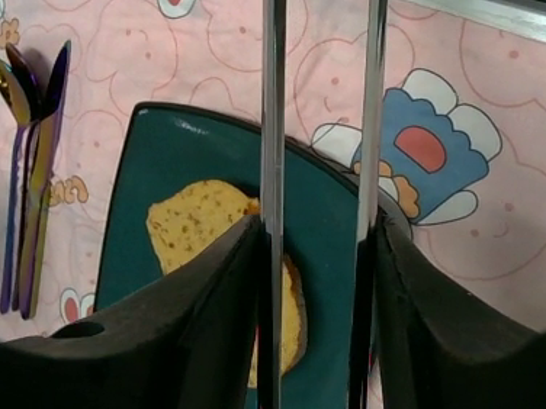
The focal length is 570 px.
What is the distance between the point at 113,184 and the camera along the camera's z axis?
36.2 cm

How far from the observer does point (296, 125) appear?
0.302m

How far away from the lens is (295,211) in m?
0.289

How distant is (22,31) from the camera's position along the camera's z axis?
0.412 meters

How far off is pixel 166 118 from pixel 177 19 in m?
0.061

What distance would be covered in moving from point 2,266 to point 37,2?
0.688ft

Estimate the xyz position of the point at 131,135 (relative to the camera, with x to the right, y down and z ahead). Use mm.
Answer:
(-81, -41, 341)

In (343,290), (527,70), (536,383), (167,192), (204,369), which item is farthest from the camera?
(167,192)

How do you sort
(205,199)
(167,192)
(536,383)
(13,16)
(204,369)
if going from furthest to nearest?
1. (13,16)
2. (167,192)
3. (205,199)
4. (204,369)
5. (536,383)

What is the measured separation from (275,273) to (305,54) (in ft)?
0.573

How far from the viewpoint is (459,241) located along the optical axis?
10.45 inches

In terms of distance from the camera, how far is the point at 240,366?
0.118m

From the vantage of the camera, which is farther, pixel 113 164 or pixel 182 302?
pixel 113 164

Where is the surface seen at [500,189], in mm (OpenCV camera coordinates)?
(104, -7, 250)

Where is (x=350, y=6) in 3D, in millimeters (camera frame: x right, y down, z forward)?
(38, -98, 272)

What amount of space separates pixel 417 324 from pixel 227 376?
0.133 ft

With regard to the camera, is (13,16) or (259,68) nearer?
(259,68)

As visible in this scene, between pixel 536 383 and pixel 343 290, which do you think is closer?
pixel 536 383

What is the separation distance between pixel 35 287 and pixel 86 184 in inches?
4.33

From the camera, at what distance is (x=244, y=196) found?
29.1 cm

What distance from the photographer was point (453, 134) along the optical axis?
25.7 cm

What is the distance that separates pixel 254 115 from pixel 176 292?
228mm

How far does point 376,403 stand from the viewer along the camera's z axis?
0.308 m
